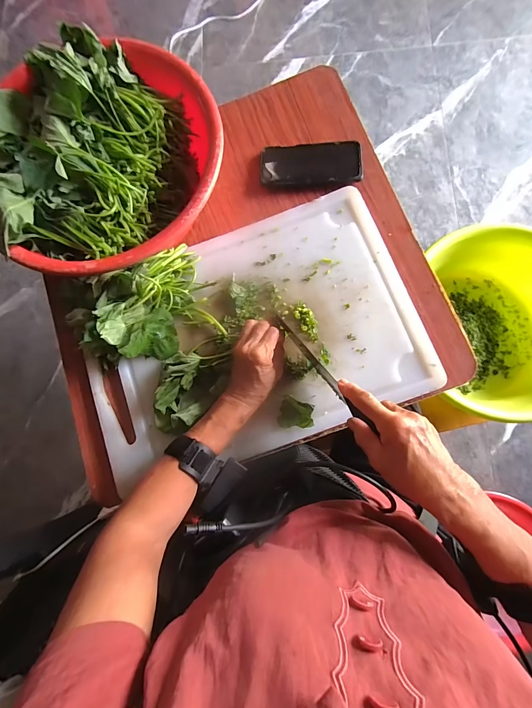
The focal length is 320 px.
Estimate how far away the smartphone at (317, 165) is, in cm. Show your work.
Edges: (259, 169), (362, 162)
True span across the line of sight ≈ 16.8 cm
Apparent span = sqrt((362 - 259)^2 + (169 - 162)^2) = 103 px
Depth = focal length * true span / apparent span = 320 * 16.8 / 103 = 52.2 cm
